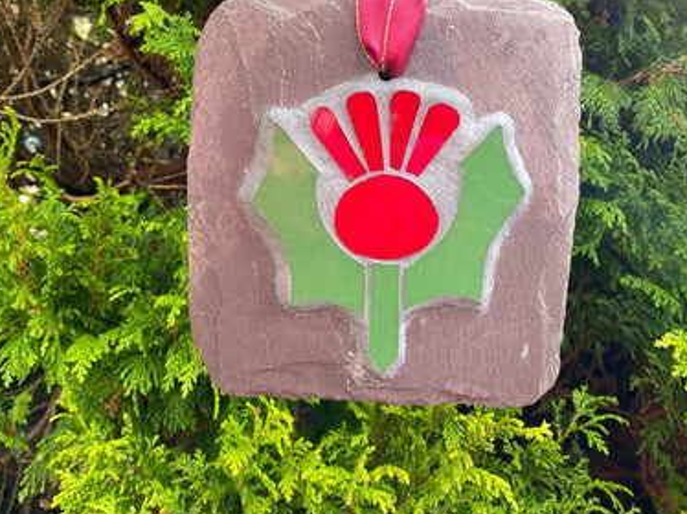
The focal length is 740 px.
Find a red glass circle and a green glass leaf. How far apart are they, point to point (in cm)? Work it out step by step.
Red glass circle: pixel (386, 217), depth ≈ 26.9 cm
Green glass leaf: pixel (305, 232), depth ≈ 27.1 cm
Gap across the image ≈ 3.0 cm
Depth gap = 27.1 - 26.9 = 0.2 cm
Straight-line distance = √(gap across the image² + depth gap²) = √(3.0² + 0.2²) = 3.0 cm
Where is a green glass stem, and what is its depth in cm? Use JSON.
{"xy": [382, 314], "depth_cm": 27.4}
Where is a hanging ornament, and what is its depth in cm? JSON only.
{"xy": [382, 188], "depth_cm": 26.9}
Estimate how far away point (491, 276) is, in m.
0.275
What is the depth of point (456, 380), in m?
0.283
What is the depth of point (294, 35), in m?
0.275
